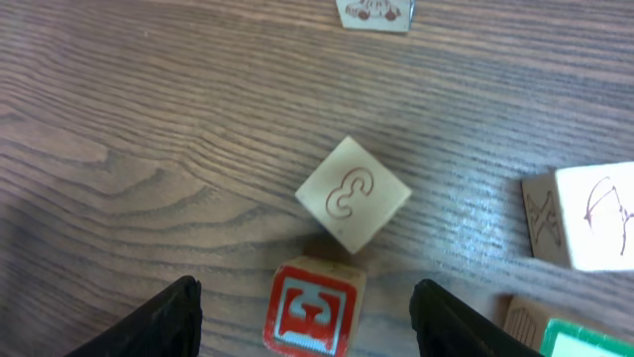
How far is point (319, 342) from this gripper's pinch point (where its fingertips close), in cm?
2.4

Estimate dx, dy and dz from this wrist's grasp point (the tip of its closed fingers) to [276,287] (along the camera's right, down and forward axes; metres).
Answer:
(-0.013, 0.004, 0.018)

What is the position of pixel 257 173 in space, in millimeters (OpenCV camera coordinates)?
(-27, -2, 155)

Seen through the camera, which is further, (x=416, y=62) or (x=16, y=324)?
(x=16, y=324)

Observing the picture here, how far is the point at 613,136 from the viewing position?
12.0cm

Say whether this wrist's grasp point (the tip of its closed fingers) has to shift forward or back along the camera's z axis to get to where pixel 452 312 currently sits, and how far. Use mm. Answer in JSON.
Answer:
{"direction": "back", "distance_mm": 24}

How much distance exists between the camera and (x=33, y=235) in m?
0.18

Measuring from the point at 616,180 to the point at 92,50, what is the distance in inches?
10.04

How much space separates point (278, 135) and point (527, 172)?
4.20 inches

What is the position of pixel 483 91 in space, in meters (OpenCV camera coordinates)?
(0.071, -0.036, 0.134)

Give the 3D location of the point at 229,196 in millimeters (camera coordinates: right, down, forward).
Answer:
(-41, 10, 157)

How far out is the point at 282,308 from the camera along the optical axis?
0.11 m

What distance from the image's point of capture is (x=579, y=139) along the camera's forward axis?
123 millimetres

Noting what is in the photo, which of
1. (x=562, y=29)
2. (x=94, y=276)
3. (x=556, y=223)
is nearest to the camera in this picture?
(x=556, y=223)

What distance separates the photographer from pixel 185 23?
177 millimetres

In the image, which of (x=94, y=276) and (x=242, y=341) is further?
(x=94, y=276)

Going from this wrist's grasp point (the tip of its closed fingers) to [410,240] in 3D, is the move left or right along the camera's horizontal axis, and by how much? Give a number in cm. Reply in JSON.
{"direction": "right", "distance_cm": 4.0}

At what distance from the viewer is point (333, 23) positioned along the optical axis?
15.5cm

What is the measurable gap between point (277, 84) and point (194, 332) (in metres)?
0.11

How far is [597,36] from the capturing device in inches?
4.97

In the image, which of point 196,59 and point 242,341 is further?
point 196,59

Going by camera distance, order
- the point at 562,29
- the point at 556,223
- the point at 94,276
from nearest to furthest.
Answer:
the point at 556,223 → the point at 562,29 → the point at 94,276

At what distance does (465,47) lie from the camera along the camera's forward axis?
0.14m

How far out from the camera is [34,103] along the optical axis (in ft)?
0.65

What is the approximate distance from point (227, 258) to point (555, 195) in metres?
0.13

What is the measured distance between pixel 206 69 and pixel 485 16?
13.6cm

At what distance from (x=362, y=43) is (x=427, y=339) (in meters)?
0.12
